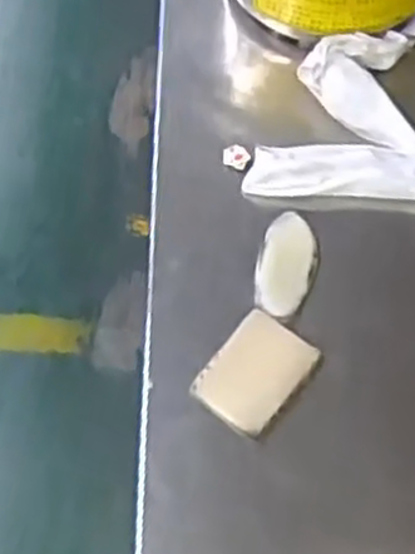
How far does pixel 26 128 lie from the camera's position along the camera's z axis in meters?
0.549

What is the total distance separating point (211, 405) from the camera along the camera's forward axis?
450 mm

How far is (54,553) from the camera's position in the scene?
0.451 metres

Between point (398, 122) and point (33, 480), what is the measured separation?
0.268 meters

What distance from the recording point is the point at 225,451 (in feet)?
1.460

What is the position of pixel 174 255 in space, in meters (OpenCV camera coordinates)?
(-0.017, -0.012, 0.484)

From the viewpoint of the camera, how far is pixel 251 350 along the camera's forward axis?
458 millimetres

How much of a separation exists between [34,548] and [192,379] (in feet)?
0.353

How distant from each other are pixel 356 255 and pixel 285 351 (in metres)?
0.072

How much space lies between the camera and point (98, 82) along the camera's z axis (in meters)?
0.569

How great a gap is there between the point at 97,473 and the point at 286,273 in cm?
13.6

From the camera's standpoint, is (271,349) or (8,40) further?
(8,40)

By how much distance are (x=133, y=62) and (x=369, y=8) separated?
0.156m

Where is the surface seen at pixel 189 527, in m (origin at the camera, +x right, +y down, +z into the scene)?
(-0.008, 0.112, 0.433)

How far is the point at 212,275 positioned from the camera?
48.0cm

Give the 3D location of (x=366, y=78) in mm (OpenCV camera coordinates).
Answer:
(89, -111, 502)

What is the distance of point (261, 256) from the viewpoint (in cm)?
47.7

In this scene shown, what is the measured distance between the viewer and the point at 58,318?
0.497 metres

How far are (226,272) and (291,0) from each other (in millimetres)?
158
